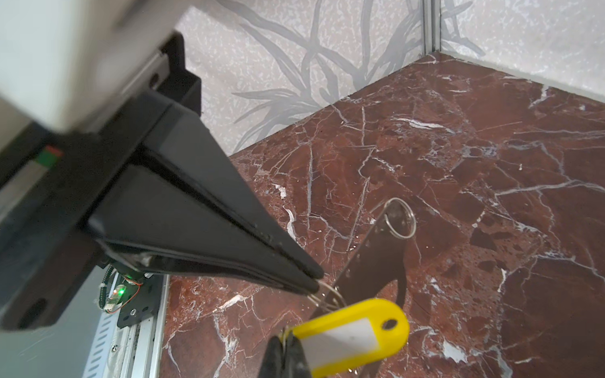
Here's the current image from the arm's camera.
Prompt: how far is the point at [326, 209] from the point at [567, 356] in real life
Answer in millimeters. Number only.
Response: 293

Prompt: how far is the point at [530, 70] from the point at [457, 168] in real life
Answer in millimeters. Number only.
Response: 296

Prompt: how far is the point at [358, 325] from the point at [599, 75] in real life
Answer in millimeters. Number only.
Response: 600

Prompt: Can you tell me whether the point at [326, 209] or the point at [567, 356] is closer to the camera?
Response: point at [567, 356]

